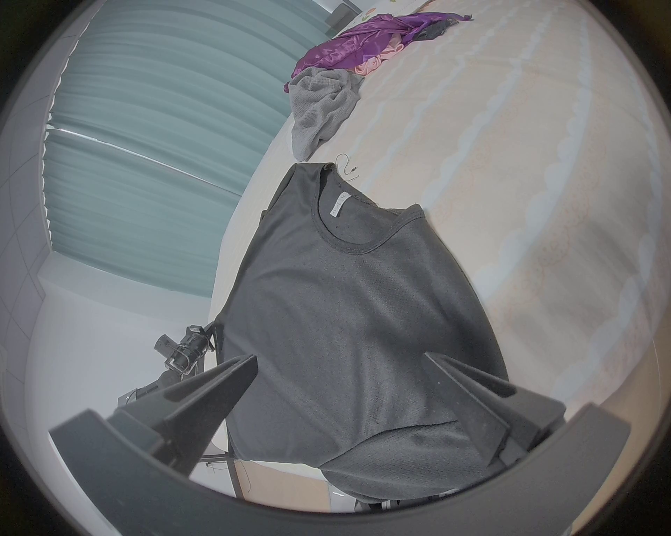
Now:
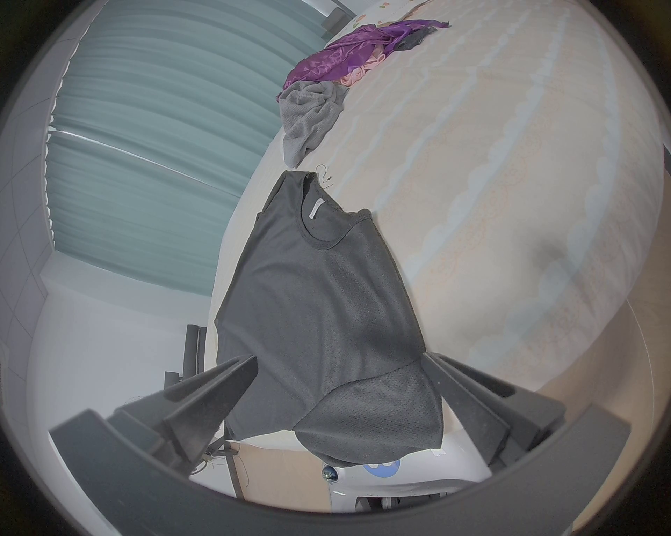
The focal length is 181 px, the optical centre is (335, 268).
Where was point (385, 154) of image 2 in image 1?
[429, 141]
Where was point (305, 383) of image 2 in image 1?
[335, 420]
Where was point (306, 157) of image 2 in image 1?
[319, 148]
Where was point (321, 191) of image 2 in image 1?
[344, 183]
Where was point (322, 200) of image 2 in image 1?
[347, 194]
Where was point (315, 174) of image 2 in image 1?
[333, 165]
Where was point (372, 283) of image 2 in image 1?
[436, 302]
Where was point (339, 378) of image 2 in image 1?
[388, 419]
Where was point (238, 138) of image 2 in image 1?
[238, 135]
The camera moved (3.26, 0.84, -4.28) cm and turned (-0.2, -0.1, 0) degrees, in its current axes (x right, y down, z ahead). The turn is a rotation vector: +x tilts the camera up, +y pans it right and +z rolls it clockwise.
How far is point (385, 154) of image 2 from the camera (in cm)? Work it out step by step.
In image 1: (429, 141)
Lens distortion: too large to triangulate
Depth by eye ≈ 18.1 cm
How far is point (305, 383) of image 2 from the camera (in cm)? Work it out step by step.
In image 1: (335, 420)
Lens distortion: too large to triangulate
Depth by eye ≈ 17.2 cm
